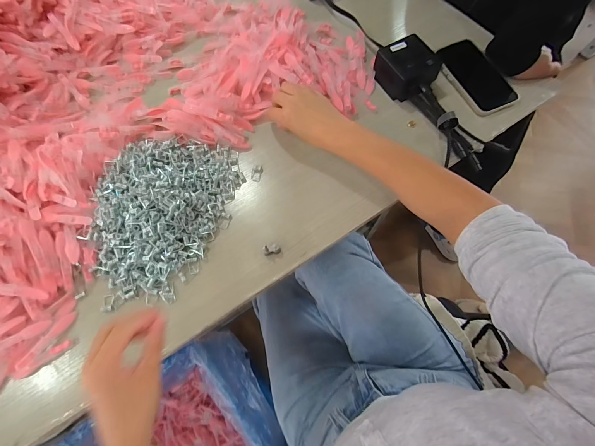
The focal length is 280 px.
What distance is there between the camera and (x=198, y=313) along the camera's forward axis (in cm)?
37.7

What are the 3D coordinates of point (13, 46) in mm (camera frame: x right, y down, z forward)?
(-480, -299, 478)

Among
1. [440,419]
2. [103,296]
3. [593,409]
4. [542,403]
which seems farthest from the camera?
[103,296]

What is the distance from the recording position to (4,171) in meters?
0.40

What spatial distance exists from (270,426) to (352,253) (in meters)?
0.50

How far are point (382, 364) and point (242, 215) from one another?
0.35 metres

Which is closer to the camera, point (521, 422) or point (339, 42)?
point (521, 422)

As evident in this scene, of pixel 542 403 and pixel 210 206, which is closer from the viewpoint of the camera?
pixel 542 403

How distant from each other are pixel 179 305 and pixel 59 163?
10.45 inches

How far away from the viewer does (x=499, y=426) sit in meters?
0.20

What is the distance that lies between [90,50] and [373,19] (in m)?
0.54

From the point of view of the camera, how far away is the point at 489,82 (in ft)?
1.49

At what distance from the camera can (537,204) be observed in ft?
3.90

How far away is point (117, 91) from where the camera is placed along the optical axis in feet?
1.65

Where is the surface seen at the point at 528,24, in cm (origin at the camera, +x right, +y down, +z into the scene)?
(35.5, -30.5, 43.3)

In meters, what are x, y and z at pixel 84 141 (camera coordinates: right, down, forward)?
(-0.306, -0.116, 0.406)

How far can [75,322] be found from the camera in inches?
15.17

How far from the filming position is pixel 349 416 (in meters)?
0.40

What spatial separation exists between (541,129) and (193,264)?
1.58 meters

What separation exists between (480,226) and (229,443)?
908 millimetres

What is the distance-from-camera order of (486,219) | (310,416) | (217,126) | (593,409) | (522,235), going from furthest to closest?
(310,416) → (217,126) → (486,219) → (522,235) → (593,409)

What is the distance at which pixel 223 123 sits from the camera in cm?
44.8

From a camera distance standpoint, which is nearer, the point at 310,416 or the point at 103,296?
the point at 103,296
